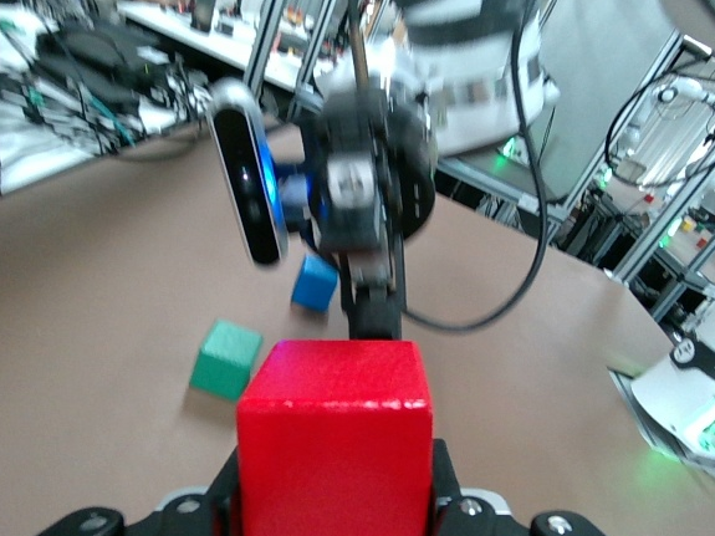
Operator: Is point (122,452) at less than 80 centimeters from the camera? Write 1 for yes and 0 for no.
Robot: 1
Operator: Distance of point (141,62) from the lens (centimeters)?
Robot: 111.4 centimeters
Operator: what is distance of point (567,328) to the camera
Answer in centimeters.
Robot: 96.6 centimeters
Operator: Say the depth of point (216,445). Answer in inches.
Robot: 16.7 inches
